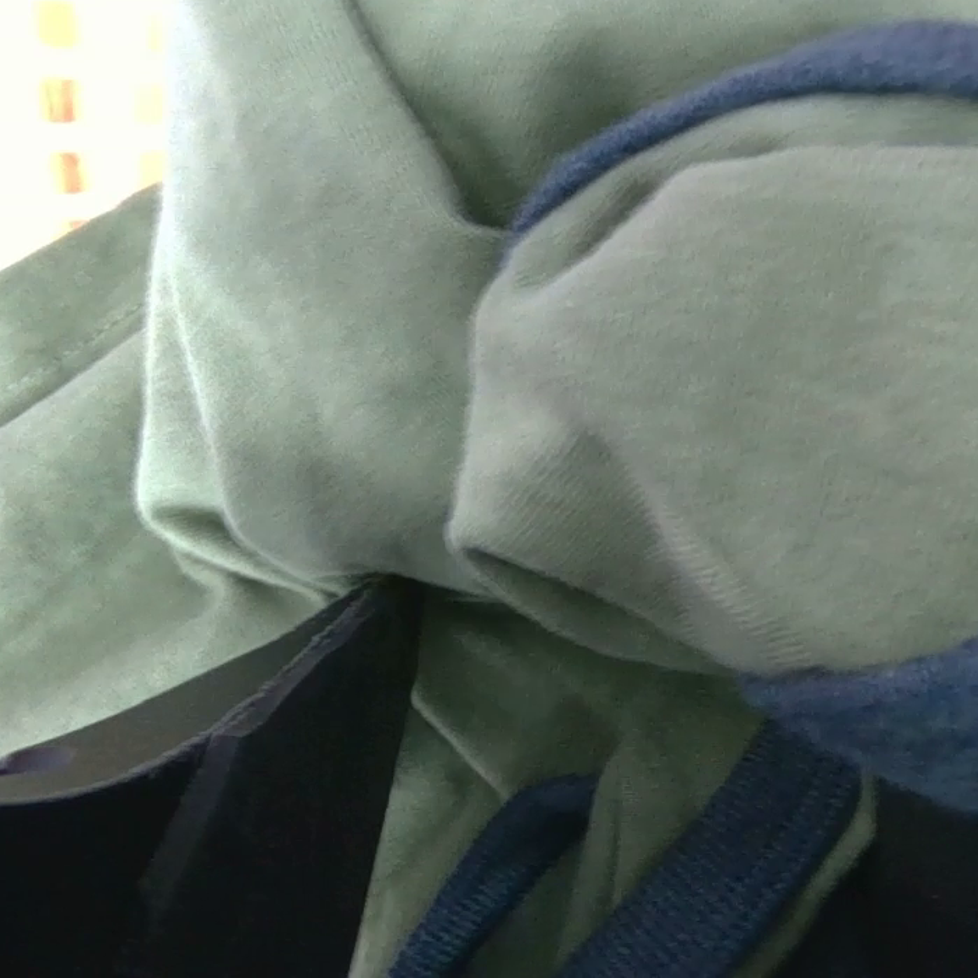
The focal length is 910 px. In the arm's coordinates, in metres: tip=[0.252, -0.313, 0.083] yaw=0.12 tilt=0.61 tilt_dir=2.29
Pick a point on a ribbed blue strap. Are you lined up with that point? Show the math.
Ribbed blue strap: pixel (532, 833)
Where the gripper would land if it went straight down: (618, 598)
Error right in the image ≈ 0.003 m
Error up in the image ≈ -0.014 m
Image right, in the arm's axes = (cos(yaw), sin(yaw)) = (cos(0.12), sin(0.12)) = (0.993, 0.120)
Image up, in the arm's axes = (-sin(yaw), cos(yaw)) = (-0.120, 0.993)
Move = error right × image right + error up × image up = 0.003 × (0.993, 0.120) + (-0.014) × (-0.120, 0.993) = (0.005, -0.014) m
New position = tip + move = (0.252, -0.313) + (0.005, -0.014) = (0.257, -0.327) m
Length of the move = √(0.005² + (-0.014)²) = 0.015 m
Lined up (within 0.02 m)? 0.015 < 0.02, so yes
